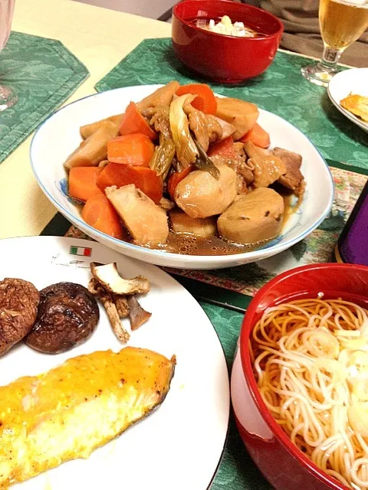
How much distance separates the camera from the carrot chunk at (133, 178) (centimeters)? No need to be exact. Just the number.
54
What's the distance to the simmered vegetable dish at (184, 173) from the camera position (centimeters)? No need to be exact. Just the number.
55
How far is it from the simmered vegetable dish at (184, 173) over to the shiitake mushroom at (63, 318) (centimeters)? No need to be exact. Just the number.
16
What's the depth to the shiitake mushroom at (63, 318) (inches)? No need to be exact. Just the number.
18
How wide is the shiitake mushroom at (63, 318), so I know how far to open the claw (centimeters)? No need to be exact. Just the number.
5
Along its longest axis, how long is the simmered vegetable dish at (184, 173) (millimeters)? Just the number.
191
